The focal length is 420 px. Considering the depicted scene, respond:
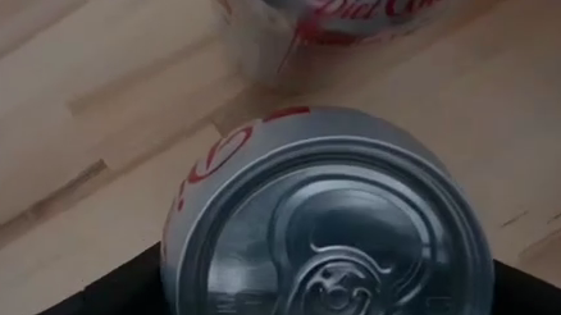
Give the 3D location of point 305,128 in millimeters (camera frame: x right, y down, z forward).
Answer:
(5, -5, 78)

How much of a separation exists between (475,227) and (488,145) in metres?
0.134

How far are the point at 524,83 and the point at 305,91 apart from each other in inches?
3.99

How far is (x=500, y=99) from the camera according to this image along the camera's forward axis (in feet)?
0.635

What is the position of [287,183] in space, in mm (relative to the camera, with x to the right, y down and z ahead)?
(1, 5, 76)

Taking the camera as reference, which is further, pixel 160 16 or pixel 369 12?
pixel 160 16

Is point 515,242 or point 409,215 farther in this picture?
point 515,242

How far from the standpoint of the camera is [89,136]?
0.598 feet

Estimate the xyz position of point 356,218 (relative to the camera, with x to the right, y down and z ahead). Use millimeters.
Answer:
(14, 11, 77)

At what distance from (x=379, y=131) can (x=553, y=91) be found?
0.525ft

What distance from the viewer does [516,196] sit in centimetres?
19.7

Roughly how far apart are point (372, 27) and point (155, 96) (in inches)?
4.97

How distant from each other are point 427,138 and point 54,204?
6.76 inches

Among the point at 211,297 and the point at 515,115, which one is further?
the point at 515,115

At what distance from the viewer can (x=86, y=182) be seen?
0.183 m

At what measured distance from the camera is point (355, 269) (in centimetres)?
7.7

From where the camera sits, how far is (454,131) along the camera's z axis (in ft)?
0.633

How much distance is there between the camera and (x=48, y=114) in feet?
0.592

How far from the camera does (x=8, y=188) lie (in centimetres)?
18.1

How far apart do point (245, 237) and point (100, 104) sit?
134mm

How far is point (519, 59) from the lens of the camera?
19.3 cm
